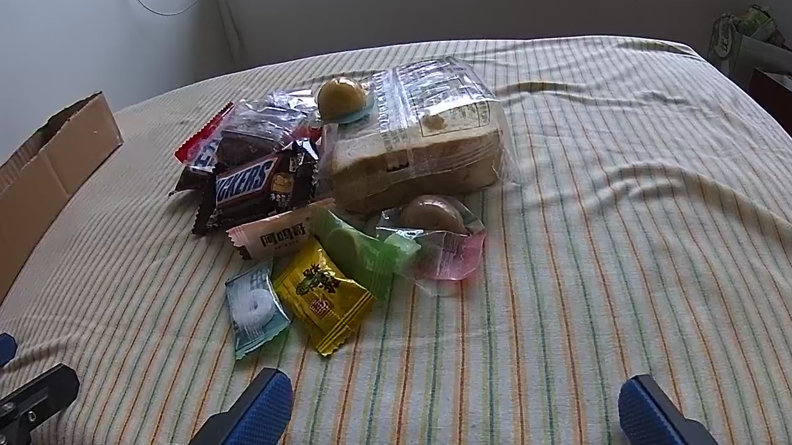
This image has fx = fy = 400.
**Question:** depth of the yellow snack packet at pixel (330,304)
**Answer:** 13.4 centimetres

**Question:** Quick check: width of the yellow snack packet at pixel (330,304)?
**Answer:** 2.3 centimetres

